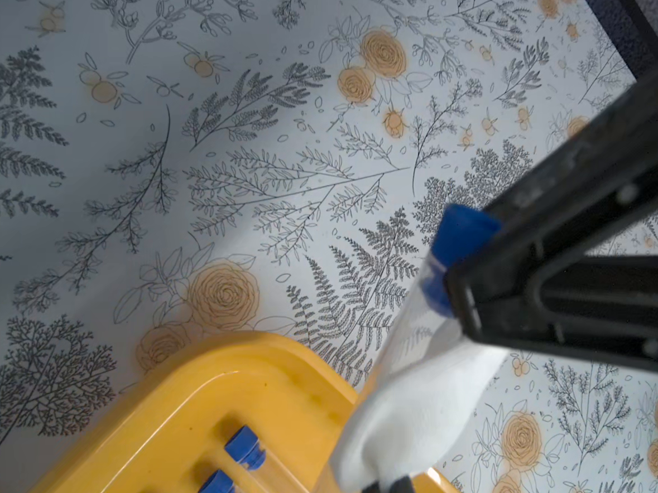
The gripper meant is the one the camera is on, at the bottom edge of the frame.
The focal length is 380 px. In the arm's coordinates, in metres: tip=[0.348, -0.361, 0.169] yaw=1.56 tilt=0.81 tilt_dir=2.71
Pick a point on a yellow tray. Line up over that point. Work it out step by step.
Yellow tray: pixel (139, 464)
Going straight down, the gripper lands at: (287, 428)
Error right in the picture ≈ -0.073 m
Error up in the picture ≈ -0.013 m
Picture right, in the arm's axes = (cos(yaw), sin(yaw)) = (cos(1.56), sin(1.56)) = (0.011, 1.000)
Picture up, in the arm's axes = (-sin(yaw), cos(yaw)) = (-1.000, 0.011)
Move = error right × picture right + error up × picture up = -0.073 × (0.011, 1.000) + (-0.013) × (-1.000, 0.011) = (0.012, -0.073) m
New position = tip + move = (0.348, -0.361) + (0.012, -0.073) = (0.360, -0.434) m
Distance to move = √(0.012² + (-0.073)²) = 0.074 m
Lined up before moving (within 0.02 m)? 0.074 ≥ 0.02, so no
